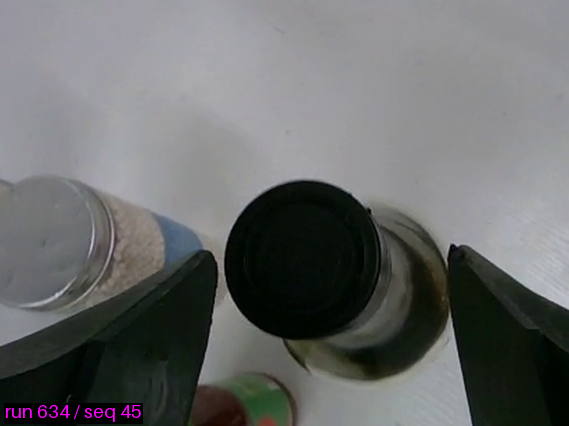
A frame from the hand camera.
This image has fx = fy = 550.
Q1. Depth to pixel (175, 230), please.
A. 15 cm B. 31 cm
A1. B

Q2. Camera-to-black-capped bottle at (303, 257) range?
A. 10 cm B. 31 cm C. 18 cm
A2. A

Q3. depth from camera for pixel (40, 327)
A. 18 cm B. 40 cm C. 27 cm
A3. B

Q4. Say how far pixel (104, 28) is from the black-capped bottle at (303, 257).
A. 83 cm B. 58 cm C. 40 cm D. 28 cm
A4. C

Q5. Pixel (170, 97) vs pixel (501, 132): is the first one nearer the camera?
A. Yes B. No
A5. B

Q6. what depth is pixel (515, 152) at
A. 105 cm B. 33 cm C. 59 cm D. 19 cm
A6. B

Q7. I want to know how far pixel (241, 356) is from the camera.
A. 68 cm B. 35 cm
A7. B

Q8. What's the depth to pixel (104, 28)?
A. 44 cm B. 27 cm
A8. A

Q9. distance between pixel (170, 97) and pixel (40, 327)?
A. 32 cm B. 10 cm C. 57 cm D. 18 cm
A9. D

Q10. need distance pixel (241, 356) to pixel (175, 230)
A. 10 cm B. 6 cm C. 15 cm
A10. A

